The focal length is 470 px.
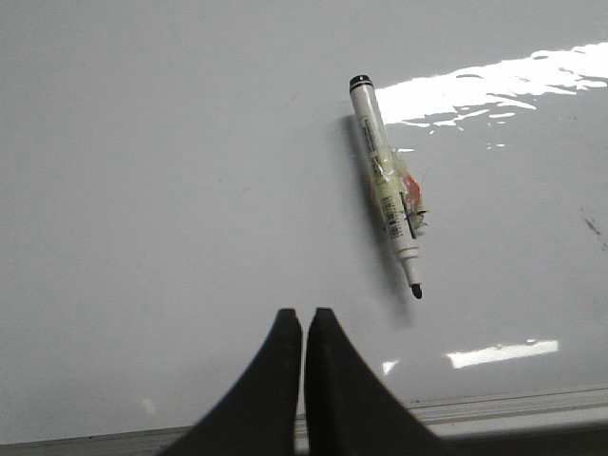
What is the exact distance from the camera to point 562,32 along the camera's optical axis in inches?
12.26

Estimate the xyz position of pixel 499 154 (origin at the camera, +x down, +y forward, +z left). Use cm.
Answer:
(-3.3, 28.8, -11.9)

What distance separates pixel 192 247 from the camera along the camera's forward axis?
283 millimetres

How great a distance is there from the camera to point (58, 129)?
12.46 inches

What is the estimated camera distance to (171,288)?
275mm

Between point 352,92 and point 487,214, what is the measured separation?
0.108 metres

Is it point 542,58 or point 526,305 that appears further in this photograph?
point 542,58

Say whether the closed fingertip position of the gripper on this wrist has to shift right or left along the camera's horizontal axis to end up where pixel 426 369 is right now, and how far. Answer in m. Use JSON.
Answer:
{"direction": "right", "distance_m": 0.065}

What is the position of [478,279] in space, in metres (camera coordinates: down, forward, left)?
(0.040, 0.264, -0.097)

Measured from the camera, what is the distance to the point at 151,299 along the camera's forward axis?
0.273 m

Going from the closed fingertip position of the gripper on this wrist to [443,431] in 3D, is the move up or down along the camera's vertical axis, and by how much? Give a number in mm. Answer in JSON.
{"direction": "down", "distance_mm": 77}

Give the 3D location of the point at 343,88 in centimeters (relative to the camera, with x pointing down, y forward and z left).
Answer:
(-8.0, 31.2, -2.6)

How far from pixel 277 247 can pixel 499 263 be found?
0.127m

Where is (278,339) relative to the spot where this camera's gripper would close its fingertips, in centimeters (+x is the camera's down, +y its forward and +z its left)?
(-0.7, -2.2, 0.5)

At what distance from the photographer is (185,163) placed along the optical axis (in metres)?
0.301

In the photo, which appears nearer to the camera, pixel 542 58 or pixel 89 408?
pixel 89 408

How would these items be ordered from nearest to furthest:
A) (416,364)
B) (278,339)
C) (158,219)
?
(278,339) → (416,364) → (158,219)

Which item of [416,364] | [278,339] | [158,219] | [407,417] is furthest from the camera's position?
[158,219]

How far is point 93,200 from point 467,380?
0.243 m

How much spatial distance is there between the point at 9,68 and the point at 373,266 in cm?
29.0

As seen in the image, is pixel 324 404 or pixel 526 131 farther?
pixel 526 131

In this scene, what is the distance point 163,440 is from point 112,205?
140 millimetres

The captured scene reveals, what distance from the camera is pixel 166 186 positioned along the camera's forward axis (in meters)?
0.297

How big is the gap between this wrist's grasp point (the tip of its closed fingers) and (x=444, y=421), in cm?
15.7

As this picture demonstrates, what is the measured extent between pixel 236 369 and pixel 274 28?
8.92 inches

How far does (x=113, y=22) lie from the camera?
0.341 m

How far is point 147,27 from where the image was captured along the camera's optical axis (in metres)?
0.338
